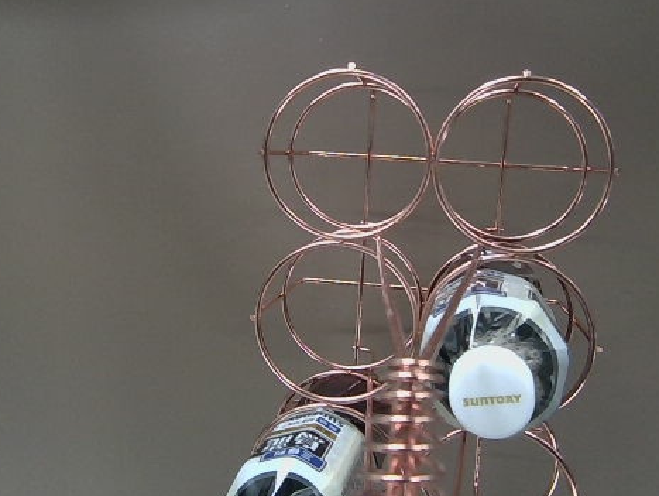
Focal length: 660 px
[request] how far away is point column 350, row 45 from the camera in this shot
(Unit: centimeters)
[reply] approximately 49.9 cm
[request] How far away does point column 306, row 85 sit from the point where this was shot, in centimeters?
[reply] approximately 50.2 cm
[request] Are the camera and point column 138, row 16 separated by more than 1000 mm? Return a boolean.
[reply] false
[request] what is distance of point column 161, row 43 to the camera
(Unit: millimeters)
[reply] approximately 509 mm
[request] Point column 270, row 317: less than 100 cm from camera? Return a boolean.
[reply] true
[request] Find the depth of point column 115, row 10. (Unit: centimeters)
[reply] approximately 51.0 cm
